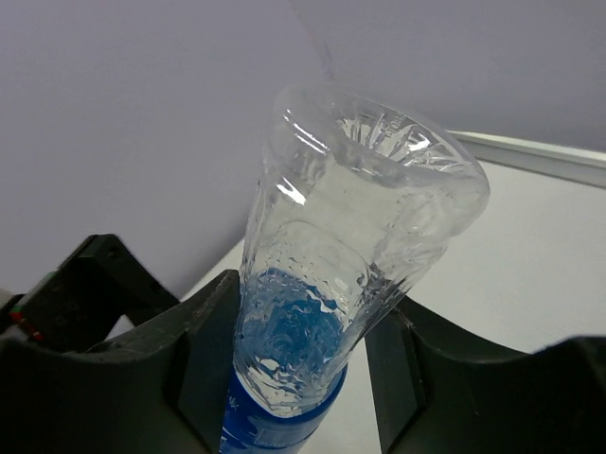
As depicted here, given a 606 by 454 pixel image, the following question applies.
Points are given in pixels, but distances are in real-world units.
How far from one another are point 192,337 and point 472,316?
39.6 centimetres

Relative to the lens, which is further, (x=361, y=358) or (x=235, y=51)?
(x=235, y=51)

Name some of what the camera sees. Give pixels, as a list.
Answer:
- bottle (331, 274)

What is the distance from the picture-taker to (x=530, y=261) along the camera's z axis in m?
0.414

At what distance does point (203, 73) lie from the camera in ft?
2.138

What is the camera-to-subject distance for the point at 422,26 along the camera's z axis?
507mm

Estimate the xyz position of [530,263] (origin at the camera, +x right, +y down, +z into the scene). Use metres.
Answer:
(0.258, 0.042, 0.412)

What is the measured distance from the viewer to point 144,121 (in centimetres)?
62.9

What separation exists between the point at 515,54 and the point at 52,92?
24.99 inches

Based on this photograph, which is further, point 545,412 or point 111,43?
point 111,43

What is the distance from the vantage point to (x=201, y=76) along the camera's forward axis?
652 millimetres

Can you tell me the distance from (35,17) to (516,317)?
0.717 metres

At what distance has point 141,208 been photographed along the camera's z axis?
675 millimetres

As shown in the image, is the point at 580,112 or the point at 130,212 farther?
the point at 130,212

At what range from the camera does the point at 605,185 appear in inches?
16.87

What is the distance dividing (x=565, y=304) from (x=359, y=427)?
394mm

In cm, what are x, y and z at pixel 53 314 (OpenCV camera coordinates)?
(-12.9, 4.7, 19.3)

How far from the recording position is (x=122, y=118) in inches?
24.03
